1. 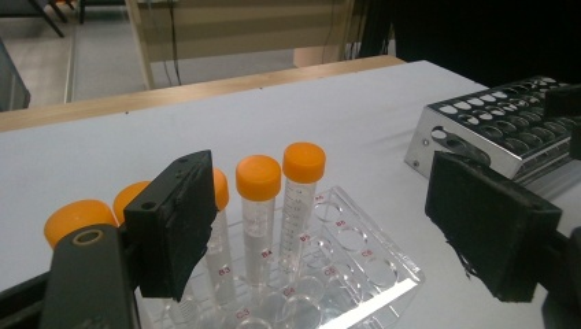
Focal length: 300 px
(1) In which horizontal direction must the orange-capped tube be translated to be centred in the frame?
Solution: right
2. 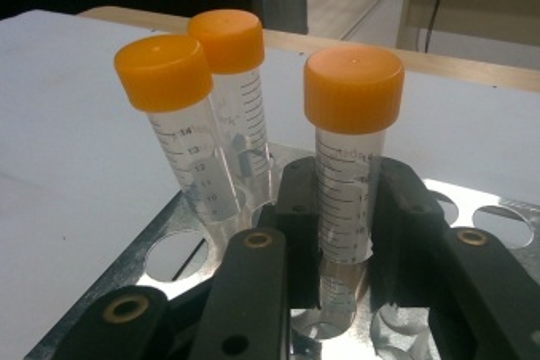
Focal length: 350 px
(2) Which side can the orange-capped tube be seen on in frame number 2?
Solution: right
